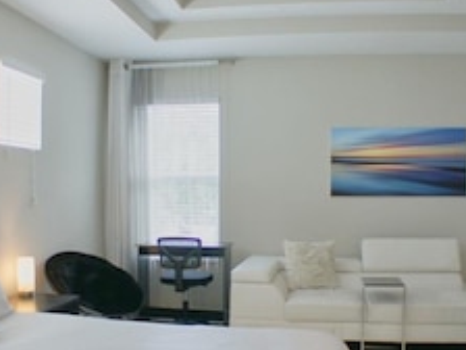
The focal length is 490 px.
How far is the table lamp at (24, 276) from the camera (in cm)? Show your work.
Opposite edges: (26, 255), (26, 297)
Physical span ≈ 30.9 cm
Span in pixels = 297 − 255 = 42 px
Distance from the camera = focal length × physical span ÷ span in pixels = 490 × 30.9 ÷ 42 = 360.5 cm
